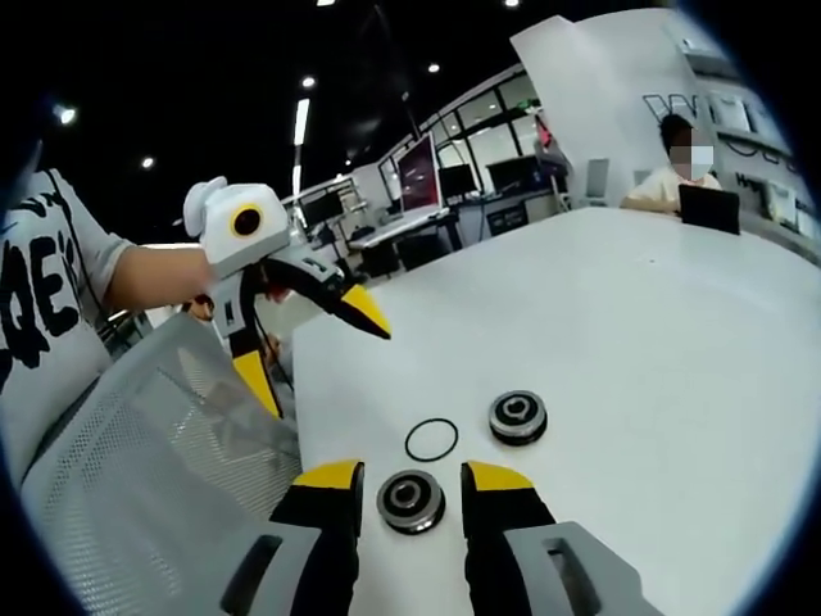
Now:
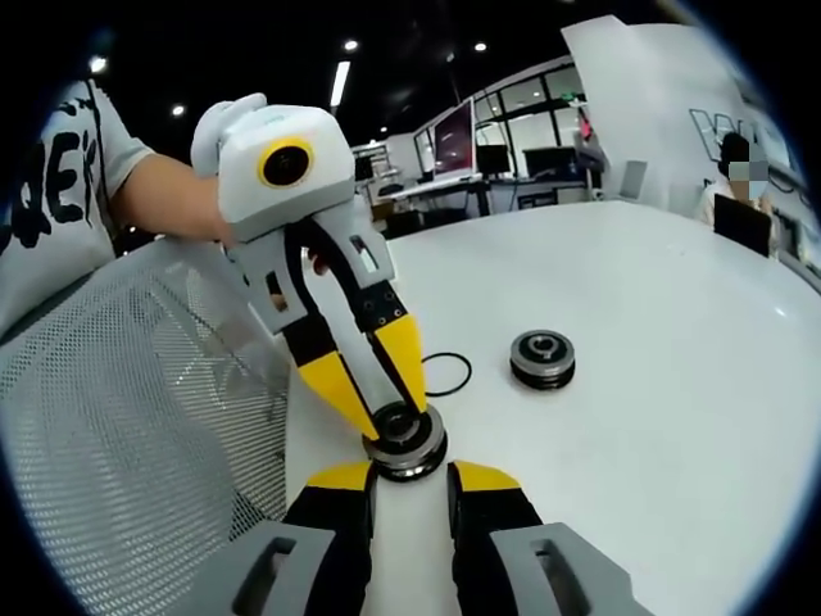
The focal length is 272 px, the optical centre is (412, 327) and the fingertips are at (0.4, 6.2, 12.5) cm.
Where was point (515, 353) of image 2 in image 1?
[492, 418]
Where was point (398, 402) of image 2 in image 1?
[400, 473]
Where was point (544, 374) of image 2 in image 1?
[520, 434]
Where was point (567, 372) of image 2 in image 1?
[540, 427]
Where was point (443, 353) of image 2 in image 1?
[430, 420]
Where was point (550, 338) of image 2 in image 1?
[523, 399]
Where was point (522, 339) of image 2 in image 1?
[498, 404]
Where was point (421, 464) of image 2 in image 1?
[428, 520]
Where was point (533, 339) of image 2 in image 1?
[507, 403]
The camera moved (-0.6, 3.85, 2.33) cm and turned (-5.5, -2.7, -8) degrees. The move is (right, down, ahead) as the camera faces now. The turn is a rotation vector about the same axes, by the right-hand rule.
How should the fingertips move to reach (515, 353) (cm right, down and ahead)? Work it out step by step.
In image 1: (492, 418)
Lens distortion: too large to triangulate
Depth by eye ≈ 15.7 cm
Right of the camera ≈ 6.2 cm
Down from the camera ≈ 1.6 cm
From the fingertips = (right, down, depth) - fingertips = (6.2, 1.6, 15.7) - (0.4, 6.2, 12.5) = (5.8, -4.6, 3.2) cm
Would closing now pinch that exact spot? no
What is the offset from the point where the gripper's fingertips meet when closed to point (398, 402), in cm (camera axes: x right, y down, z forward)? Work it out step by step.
In image 1: (400, 473)
Lens distortion: too large to triangulate
Depth by eye ≈ 14.2 cm
Right of the camera = (x - centre x) * depth / focal length = (398 - 412) * 14.2 / 272 = -0.7 cm
Down from the camera = (y - centre y) * depth / focal length = (402 - 327) * 14.2 / 272 = 3.9 cm
From the fingertips = (right, down, depth) - fingertips = (-0.7, 3.9, 14.2) - (0.4, 6.2, 12.5) = (-1.1, -2.3, 1.7) cm
Would closing now pinch that exact spot? no
